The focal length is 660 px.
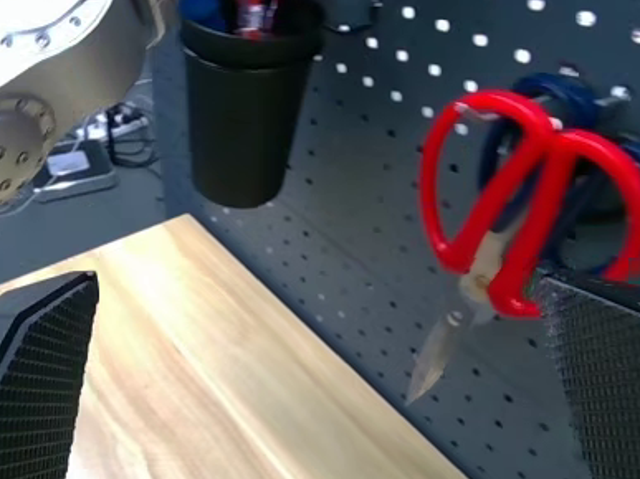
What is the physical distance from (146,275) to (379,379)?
0.764ft

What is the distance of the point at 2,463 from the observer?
6.6 cm

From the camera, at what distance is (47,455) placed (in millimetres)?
78

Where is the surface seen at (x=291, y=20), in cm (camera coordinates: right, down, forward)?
(-1.5, -11.2, 33.2)

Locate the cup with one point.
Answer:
[248, 83]

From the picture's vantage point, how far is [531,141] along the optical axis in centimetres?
24.4

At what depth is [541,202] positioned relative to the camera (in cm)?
25.2

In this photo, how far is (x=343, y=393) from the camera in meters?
0.483

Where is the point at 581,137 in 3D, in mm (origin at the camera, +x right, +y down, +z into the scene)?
(90, -35, 235)

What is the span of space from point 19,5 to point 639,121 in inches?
8.58

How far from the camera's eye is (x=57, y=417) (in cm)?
8.2

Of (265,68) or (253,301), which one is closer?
(265,68)

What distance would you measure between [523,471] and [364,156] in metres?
0.204

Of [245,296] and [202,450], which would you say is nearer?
[202,450]

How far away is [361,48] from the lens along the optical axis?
1.152 ft

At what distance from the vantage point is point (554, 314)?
4.13 inches

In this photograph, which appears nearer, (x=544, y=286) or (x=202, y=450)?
(x=544, y=286)

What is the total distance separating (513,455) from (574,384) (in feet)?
1.043
